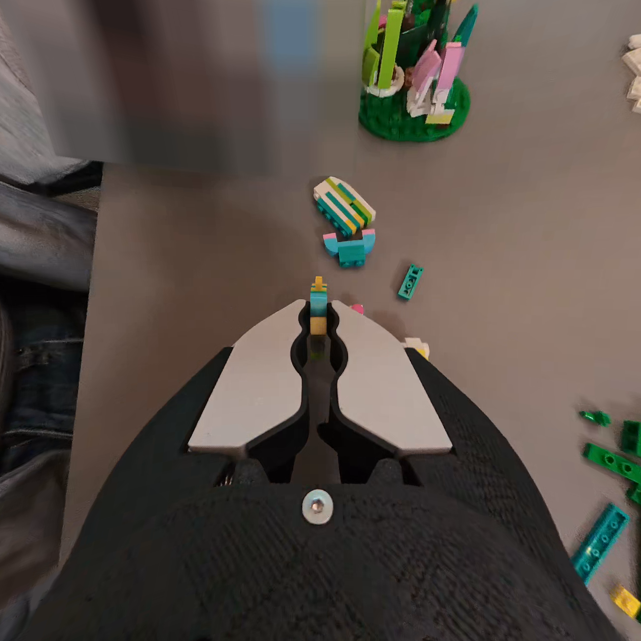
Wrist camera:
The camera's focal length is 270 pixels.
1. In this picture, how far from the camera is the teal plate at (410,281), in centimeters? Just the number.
16.6
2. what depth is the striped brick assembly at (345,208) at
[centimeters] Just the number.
17.2
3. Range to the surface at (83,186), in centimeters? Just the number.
25.1
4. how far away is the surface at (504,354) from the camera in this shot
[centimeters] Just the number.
15.4
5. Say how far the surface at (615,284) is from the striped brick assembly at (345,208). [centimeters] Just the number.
16.6
